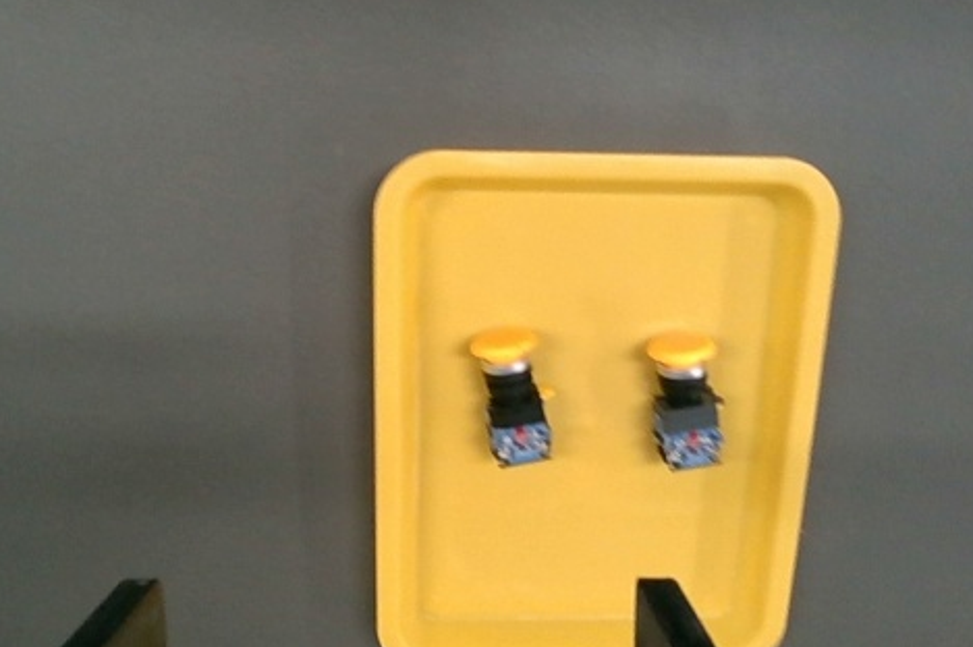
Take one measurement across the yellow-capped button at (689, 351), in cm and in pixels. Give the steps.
Actual size ≈ 3.9 cm
Edges: (646, 351), (714, 351)
Size in pixels = 714 − 646 = 68 px
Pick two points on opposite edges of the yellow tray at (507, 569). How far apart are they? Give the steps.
Actual size ≈ 26.4 cm
Edges: (376, 413), (814, 413)
Size in pixels = 814 − 376 = 438 px
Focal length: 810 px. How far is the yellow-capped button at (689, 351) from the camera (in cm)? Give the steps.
Distance = focal length × actual size / size in pixels = 810 × 3.9 / 68 = 46.5 cm
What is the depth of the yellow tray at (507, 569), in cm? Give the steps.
Distance = focal length × actual size / size in pixels = 810 × 26.4 / 438 = 48.8 cm
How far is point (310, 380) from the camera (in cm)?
50.2
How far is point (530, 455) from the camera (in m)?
0.483
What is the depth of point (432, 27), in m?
0.455
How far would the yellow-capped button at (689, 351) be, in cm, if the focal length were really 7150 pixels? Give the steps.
Distance = focal length × actual size / size in pixels = 7150 × 3.9 / 68 = 410.1 cm
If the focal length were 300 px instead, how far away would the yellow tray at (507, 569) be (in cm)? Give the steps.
Distance = focal length × actual size / size in pixels = 300 × 26.4 / 438 = 18.1 cm
